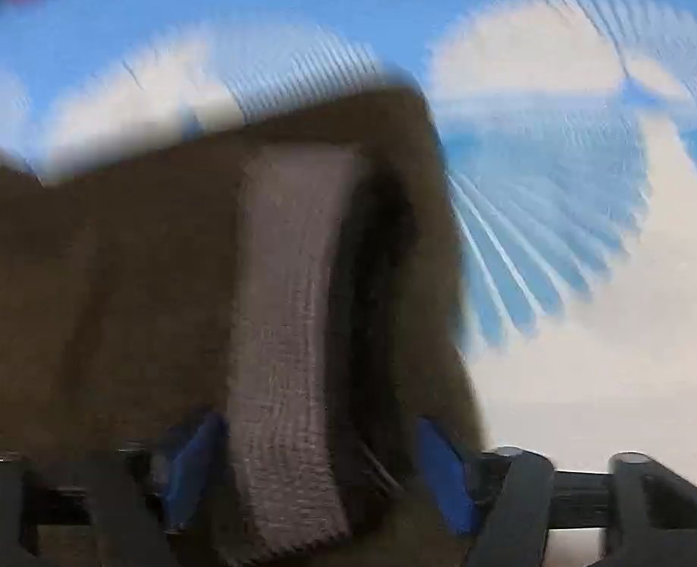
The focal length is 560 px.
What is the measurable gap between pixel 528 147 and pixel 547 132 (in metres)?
0.019

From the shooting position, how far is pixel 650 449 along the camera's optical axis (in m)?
0.203

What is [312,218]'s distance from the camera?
189mm

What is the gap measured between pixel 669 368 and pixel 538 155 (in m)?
0.143

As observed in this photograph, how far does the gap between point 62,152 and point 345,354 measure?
347 mm

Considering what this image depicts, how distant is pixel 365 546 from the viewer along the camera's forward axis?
5.56 inches

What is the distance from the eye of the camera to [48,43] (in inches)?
21.54

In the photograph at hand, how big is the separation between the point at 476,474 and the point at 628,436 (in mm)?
152

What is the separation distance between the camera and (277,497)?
5.49 inches

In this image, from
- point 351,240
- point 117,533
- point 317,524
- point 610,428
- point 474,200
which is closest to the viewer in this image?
point 117,533

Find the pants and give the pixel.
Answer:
(85, 298)

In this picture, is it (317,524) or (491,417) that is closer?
(317,524)

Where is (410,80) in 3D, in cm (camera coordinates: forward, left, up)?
(36.4, -4.3, 13.7)

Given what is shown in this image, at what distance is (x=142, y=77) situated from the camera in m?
0.442

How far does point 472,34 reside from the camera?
0.387 meters

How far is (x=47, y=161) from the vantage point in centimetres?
40.0

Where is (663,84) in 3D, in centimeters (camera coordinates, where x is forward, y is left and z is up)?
(32.5, -21.4, 13.5)

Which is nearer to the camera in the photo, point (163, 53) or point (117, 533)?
point (117, 533)
